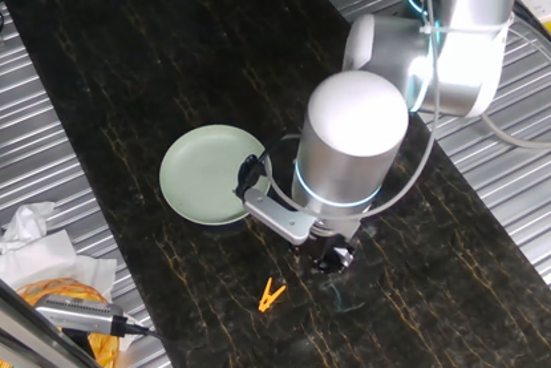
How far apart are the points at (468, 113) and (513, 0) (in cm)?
12.5
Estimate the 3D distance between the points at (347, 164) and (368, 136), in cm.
5.1
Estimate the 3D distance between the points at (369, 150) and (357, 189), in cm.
7.9
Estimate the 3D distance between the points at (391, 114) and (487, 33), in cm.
17.3
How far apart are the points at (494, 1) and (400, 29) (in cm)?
9.6
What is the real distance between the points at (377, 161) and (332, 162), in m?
0.04
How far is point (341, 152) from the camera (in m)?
0.56
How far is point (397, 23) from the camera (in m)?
0.66
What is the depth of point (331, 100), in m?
0.54
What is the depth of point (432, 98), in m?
0.66
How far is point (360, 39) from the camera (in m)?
0.63
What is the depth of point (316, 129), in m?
0.56
